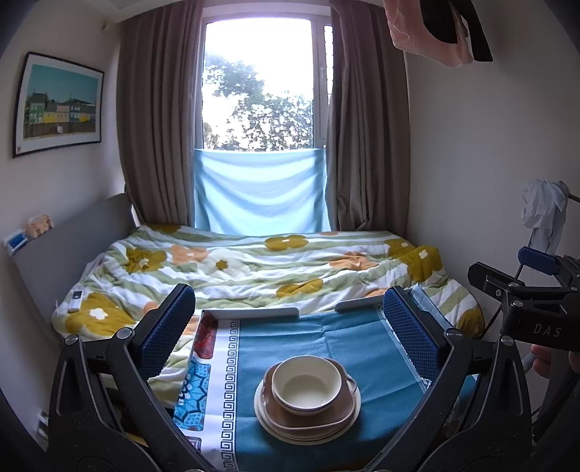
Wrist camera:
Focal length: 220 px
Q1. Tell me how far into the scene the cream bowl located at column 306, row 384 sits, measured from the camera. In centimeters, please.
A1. 30.7 centimeters

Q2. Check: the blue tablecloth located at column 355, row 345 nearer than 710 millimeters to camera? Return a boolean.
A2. true

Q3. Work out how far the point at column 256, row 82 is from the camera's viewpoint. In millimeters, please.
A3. 1365 millimeters

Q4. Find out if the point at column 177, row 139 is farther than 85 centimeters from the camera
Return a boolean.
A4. true

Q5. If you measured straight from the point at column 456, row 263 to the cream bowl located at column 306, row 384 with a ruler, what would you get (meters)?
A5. 1.086 meters

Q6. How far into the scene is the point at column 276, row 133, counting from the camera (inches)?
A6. 58.1 inches

